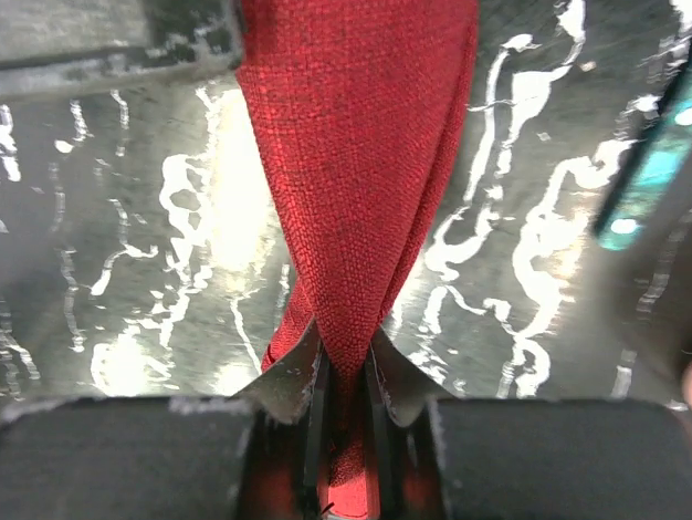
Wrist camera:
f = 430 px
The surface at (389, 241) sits 12 centimetres from the camera.
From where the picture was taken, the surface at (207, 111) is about 19 centimetres away.
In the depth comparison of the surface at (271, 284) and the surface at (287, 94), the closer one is the surface at (287, 94).
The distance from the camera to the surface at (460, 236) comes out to 20 centimetres.
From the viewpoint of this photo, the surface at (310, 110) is 10 centimetres away.
